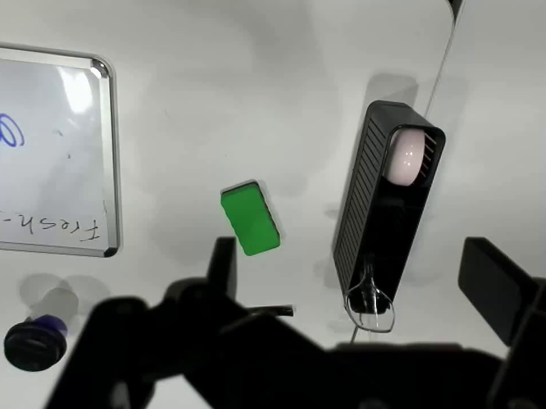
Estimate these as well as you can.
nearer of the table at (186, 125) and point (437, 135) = point (437, 135)
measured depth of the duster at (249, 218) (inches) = 22.9
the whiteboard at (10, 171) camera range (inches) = 21.3
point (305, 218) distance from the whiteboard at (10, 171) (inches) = 15.8
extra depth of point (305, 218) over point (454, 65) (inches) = 3.6
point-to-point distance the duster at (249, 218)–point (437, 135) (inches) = 10.4
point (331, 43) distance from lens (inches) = 19.6
